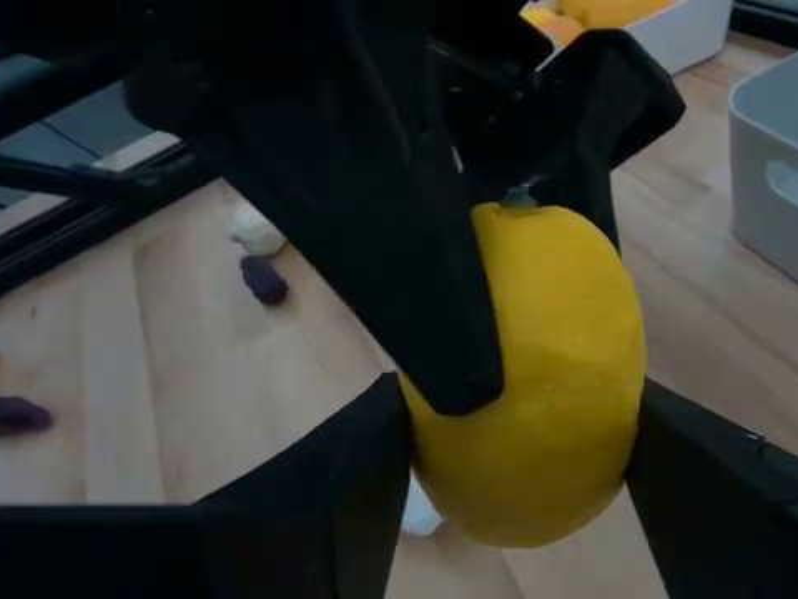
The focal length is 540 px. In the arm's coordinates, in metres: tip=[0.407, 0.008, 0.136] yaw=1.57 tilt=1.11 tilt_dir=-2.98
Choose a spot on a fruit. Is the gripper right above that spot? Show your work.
Fruit: pixel (620, 400)
Spot straight below the gripper: (519, 395)
Offset right in the image ≈ 0.019 m
Offset up in the image ≈ -0.011 m
Image right, in the arm's axes = (cos(yaw), sin(yaw)) = (cos(1.57), sin(1.57)) = (0.001, 1.000)
Image up, in the arm's axes = (-sin(yaw), cos(yaw)) = (-1.000, 0.001)
Move = offset right × image right + offset up × image up = 0.019 × (0.001, 1.000) + (-0.011) × (-1.000, 0.001) = (0.011, 0.019) m
Goal = tip + move = (0.407, 0.008) + (0.011, 0.019) = (0.418, 0.027) m
Distance to move = √(0.011² + 0.019²) = 0.022 m
Lined up (within 0.02 m)? 0.022 ≥ 0.02, so no
